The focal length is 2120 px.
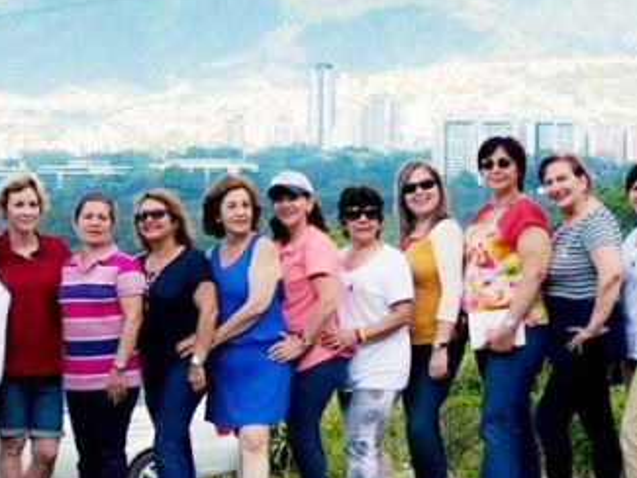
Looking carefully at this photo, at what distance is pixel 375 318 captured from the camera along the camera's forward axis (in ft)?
34.4

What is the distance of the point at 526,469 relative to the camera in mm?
10940

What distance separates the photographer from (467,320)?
10.6m

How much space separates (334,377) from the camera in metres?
10.5

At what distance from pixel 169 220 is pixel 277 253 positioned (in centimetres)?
55

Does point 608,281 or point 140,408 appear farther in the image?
point 140,408

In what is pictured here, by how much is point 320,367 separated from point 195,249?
0.85m

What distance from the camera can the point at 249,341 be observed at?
1034cm

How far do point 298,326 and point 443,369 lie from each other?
739mm

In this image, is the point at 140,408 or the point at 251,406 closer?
the point at 251,406

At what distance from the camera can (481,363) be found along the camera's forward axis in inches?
419

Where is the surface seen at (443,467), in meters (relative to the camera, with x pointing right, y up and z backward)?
(0.63, -1.16, -10.80)

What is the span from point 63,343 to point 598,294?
2601 millimetres

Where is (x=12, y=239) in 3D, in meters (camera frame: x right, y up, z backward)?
(-1.51, 0.00, -10.41)

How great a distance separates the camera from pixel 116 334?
1032 centimetres

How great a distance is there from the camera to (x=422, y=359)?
34.9 feet

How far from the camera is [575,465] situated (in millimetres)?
16177

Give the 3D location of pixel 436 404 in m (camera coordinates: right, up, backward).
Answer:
(0.59, -0.83, -10.69)

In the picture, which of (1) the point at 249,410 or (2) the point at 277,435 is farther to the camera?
(2) the point at 277,435

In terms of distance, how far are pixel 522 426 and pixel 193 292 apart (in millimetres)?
1772

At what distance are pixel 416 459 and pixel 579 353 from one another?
3.30 feet
